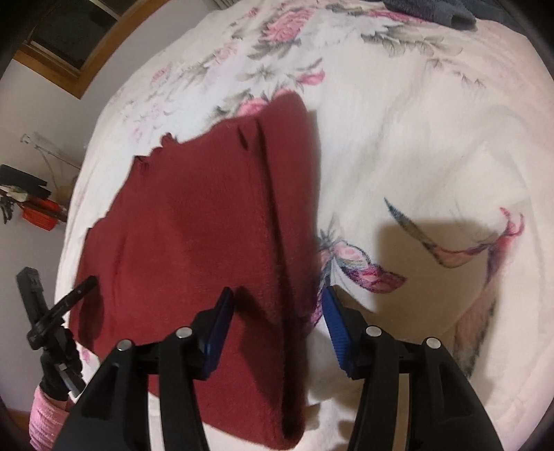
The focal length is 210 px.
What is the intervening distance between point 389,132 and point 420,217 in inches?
2.63

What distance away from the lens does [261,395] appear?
10.9 centimetres

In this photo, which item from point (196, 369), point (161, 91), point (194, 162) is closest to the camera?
point (196, 369)

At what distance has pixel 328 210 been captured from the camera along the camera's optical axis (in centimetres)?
13.6

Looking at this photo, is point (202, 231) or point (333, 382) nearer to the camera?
point (333, 382)

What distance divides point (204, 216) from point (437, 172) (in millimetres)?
180

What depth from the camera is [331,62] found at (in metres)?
0.167

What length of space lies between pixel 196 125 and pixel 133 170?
16.7 cm

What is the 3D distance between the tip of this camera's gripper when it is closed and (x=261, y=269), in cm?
2.0

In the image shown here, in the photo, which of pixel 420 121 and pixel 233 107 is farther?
pixel 233 107

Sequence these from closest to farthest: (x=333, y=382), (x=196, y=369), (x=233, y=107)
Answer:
(x=196, y=369), (x=333, y=382), (x=233, y=107)

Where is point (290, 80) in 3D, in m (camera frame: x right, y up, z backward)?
(0.014, 0.176, -0.194)

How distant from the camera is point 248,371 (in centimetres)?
11.8

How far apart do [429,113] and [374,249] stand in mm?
119

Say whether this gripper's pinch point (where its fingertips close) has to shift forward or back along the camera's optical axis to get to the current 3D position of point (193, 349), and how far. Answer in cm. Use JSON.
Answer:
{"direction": "back", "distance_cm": 5.9}

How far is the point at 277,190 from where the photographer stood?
0.143m

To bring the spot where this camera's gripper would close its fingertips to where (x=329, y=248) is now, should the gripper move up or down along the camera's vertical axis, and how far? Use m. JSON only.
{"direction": "up", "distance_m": 0.029}

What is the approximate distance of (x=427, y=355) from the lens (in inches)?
2.23

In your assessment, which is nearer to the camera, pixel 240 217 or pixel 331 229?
pixel 331 229

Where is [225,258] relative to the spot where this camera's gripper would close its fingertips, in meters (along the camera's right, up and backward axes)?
(-0.039, 0.020, -0.020)

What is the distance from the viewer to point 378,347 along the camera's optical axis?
6.5 centimetres

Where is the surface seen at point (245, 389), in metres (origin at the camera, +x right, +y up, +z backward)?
(-0.021, -0.102, -0.115)

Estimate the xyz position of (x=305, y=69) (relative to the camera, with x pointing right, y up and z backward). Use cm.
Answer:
(3.2, 18.9, -18.5)

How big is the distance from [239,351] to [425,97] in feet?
0.792

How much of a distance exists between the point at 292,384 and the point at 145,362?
0.090 metres

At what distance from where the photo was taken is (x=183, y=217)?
0.603 feet

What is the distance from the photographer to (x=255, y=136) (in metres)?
0.159
